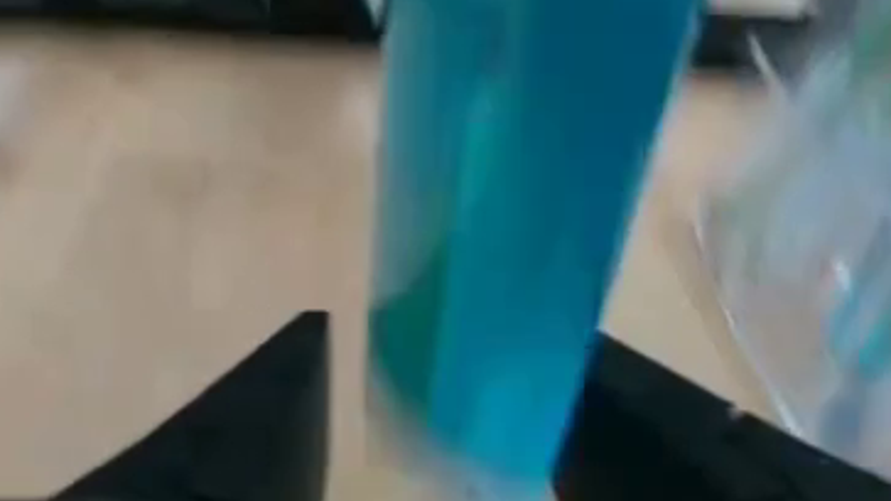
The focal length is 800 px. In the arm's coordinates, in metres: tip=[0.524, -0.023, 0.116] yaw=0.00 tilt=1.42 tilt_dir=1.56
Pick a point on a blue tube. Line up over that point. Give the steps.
Blue tube: pixel (546, 128)
Spot straight below the gripper: below the picture
Error right in the picture ≈ 0.003 m
Error up in the picture ≈ -0.025 m, ignoring height (the point only appears above the landing spot because of the viewpoint)
Picture right, in the arm's axes = (cos(yaw), sin(yaw)) = (cos(0.00), sin(0.00)) = (1.000, 0.000)
Picture up, in the arm's axes = (-sin(yaw), cos(yaw)) = (0.000, 1.000)
Move = error right × picture right + error up × picture up = 0.003 × (1.000, 0.000) + (-0.025) × (0.000, 1.000) = (0.003, -0.025) m
New position = tip + move = (0.524, -0.023) + (0.003, -0.025) = (0.527, -0.048) m
Length of the move = √(0.003² + (-0.025)²) = 0.025 m
Lined up already (within 0.02 m)? 0.025 ≥ 0.02, so no
